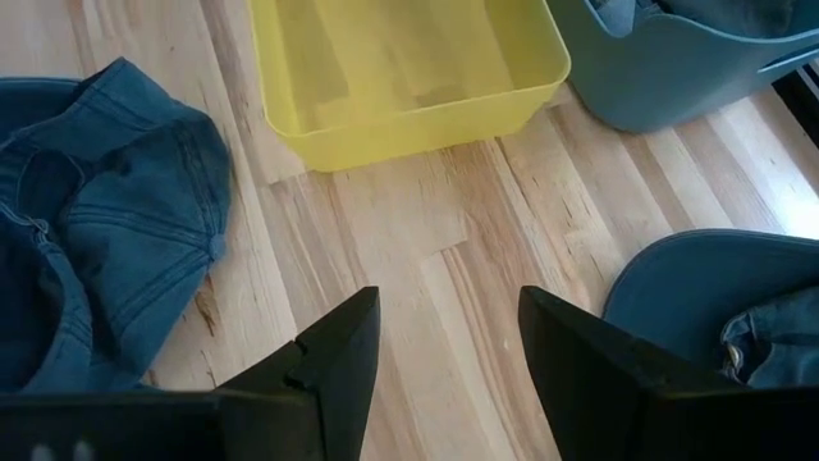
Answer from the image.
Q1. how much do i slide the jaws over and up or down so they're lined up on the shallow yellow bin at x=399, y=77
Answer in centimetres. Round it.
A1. Shift it 2 cm to the left and 5 cm up.

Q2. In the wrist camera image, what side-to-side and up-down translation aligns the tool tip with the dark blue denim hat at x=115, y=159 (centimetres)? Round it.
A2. It needs 21 cm to the left and 1 cm up.

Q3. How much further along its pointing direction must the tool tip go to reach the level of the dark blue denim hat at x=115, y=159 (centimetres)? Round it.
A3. Around 17 cm to go.

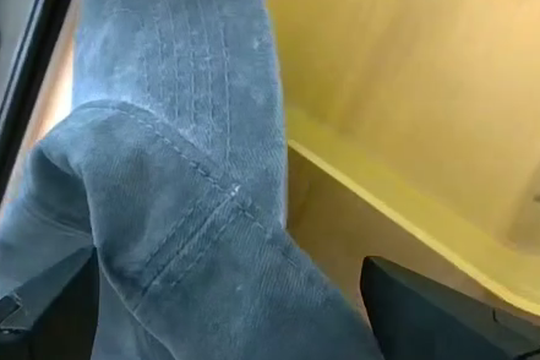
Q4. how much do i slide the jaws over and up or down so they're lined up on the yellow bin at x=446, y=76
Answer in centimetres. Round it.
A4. Shift it 7 cm to the right and 5 cm up.

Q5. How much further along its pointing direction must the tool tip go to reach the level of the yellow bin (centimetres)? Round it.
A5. Around 6 cm to go.

